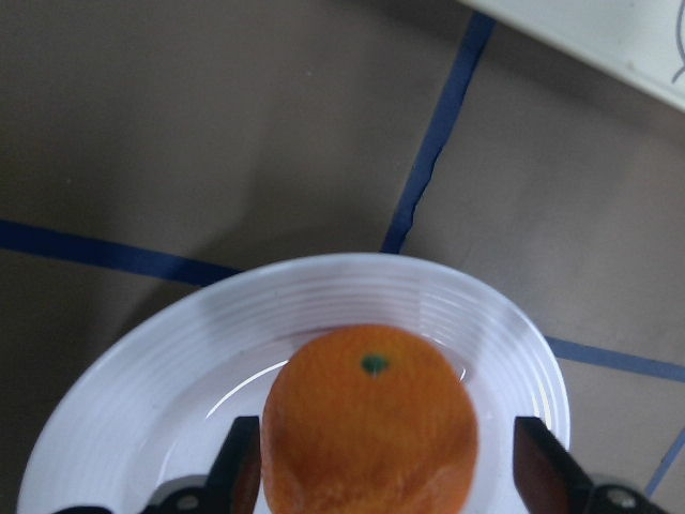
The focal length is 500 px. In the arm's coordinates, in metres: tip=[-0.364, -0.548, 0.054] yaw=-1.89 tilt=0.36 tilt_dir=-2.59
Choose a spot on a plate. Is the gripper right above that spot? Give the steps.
Plate: pixel (143, 422)
Where the gripper would land: (383, 437)
Offset right in the image ≈ -0.076 m
Offset up in the image ≈ 0.000 m
Image right, in the arm's axes = (cos(yaw), sin(yaw)) = (cos(-1.89), sin(-1.89)) = (-0.314, -0.949)
Image up, in the arm's axes = (-sin(yaw), cos(yaw)) = (0.949, -0.314)
Move = offset right × image right + offset up × image up = -0.076 × (-0.314, -0.949) + 0.000 × (0.949, -0.314) = (0.024, 0.072) m
Goal = tip + move = (-0.364, -0.548) + (0.024, 0.072) = (-0.340, -0.476) m
Distance to move = √(0.024² + 0.072²) = 0.076 m
Lined up (within 0.02 m)? 0.076 ≥ 0.02, so no
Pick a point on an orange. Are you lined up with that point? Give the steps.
Orange: pixel (369, 427)
Where the gripper would land: (383, 437)
Offset right in the image ≈ -0.007 m
Offset up in the image ≈ 0.010 m
Image right, in the arm's axes = (cos(yaw), sin(yaw)) = (cos(-1.89), sin(-1.89)) = (-0.314, -0.949)
Image up, in the arm's axes = (-sin(yaw), cos(yaw)) = (0.949, -0.314)
Move = offset right × image right + offset up × image up = -0.007 × (-0.314, -0.949) + 0.010 × (0.949, -0.314) = (0.012, 0.004) m
Goal = tip + move = (-0.364, -0.548) + (0.012, 0.004) = (-0.352, -0.544) m
Distance to move = √(0.012² + 0.004²) = 0.013 m
Lined up (within 0.02 m)? 0.013 < 0.02, so yes
